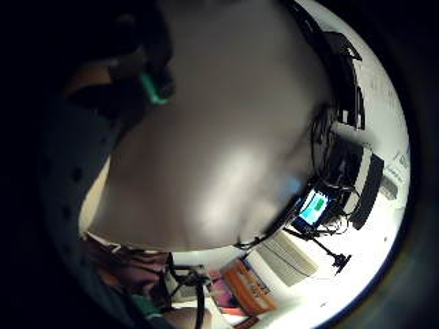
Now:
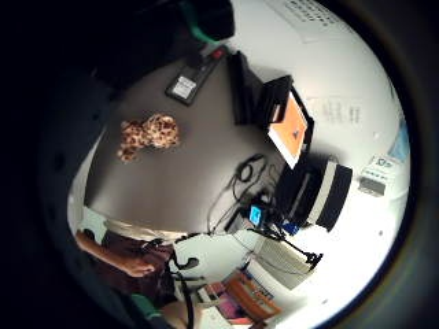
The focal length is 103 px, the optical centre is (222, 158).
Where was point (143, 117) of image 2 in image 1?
out of view
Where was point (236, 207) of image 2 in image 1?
[292, 195]
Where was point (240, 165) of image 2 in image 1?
[316, 107]
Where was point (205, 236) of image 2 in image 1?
hidden
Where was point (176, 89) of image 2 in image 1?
out of view
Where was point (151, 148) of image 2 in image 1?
out of view
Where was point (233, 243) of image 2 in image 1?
hidden
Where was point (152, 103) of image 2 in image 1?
out of view
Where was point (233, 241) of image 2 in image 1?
hidden
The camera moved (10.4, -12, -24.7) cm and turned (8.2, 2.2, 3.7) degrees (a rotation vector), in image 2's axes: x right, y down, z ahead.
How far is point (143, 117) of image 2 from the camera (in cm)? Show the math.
Same point in image 1: out of view, so can't triangulate
Depth: about 22.1 cm
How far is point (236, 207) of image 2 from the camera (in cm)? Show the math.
Same point in image 1: (292, 195)
Lens distortion: too large to triangulate
Depth: about 45.3 cm
